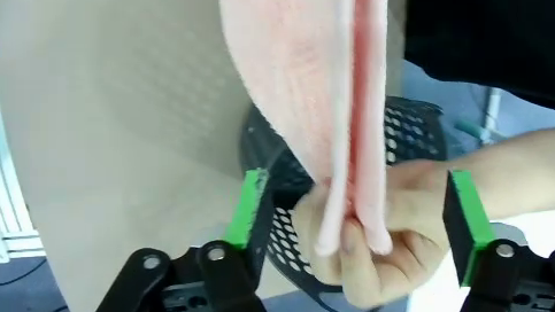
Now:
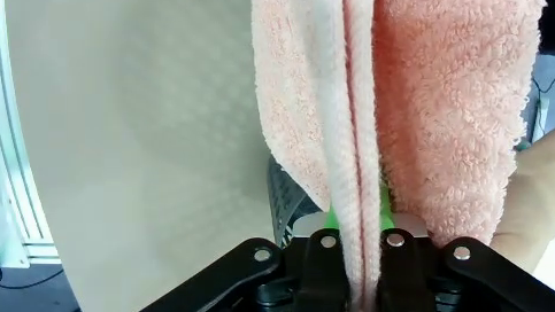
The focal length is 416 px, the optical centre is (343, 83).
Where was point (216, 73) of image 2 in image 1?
[189, 56]
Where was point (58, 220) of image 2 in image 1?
[41, 205]
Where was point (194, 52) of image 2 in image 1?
[169, 36]
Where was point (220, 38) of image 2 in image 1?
[192, 23]
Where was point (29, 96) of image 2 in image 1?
[13, 84]
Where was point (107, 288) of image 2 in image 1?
[89, 272]
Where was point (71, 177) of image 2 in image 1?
[54, 160]
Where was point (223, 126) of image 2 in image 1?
[196, 105]
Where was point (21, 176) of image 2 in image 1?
[0, 168]
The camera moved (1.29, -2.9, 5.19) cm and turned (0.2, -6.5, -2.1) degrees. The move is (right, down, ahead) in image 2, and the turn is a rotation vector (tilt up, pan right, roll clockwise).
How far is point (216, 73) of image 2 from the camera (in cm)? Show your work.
Same point in image 1: (189, 56)
Lens distortion: too large to triangulate
Estimated depth ≈ 48.9 cm
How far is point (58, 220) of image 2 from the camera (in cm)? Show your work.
Same point in image 1: (41, 205)
Lens distortion: too large to triangulate
Estimated depth ≈ 45.8 cm
